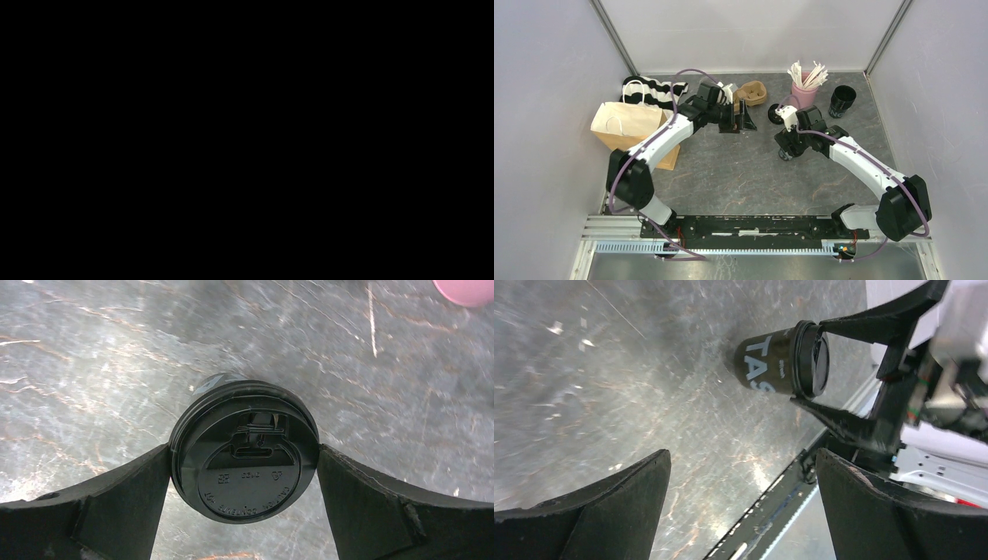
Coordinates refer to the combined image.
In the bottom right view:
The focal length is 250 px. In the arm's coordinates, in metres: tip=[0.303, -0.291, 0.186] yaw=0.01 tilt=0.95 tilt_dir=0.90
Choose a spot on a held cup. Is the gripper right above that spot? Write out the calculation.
Held cup: at (767, 361)
Spot straight below the gripper: (637, 414)
Error right in the picture ≈ 0.122 m
Error up in the picture ≈ 0.057 m
Picture right, in the arm's axes = (cos(yaw), sin(yaw)) = (cos(0.01), sin(0.01)) = (1.000, 0.010)
Picture up, in the arm's axes = (-sin(yaw), cos(yaw)) = (-0.010, 1.000)
Move = error right × picture right + error up × picture up = 0.122 × (1.000, 0.010) + 0.057 × (-0.010, 1.000) = (0.121, 0.058) m
Target = tip + move = (0.303, -0.291) + (0.121, 0.058) = (0.424, -0.233) m
Length of the move = √(0.121² + 0.058²) = 0.134 m
Lined up (within 0.02 m)? 0.134 ≥ 0.02, so no
